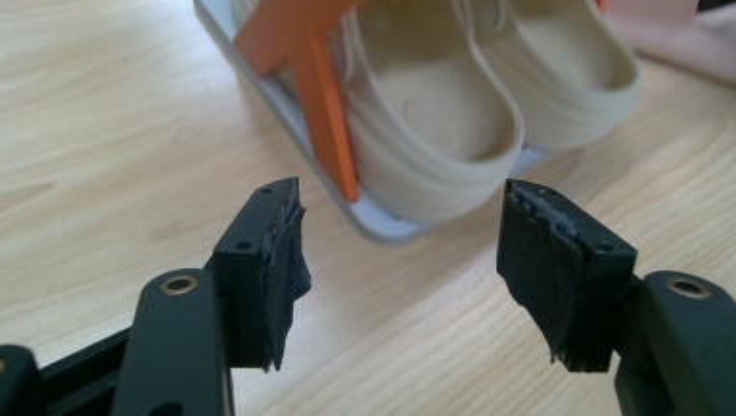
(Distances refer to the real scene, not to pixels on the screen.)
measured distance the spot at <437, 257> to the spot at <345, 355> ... 3.0 in.
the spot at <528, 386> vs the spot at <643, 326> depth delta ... 5.7 in.
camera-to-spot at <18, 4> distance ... 10.8 in.
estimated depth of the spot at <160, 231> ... 8.5 in.
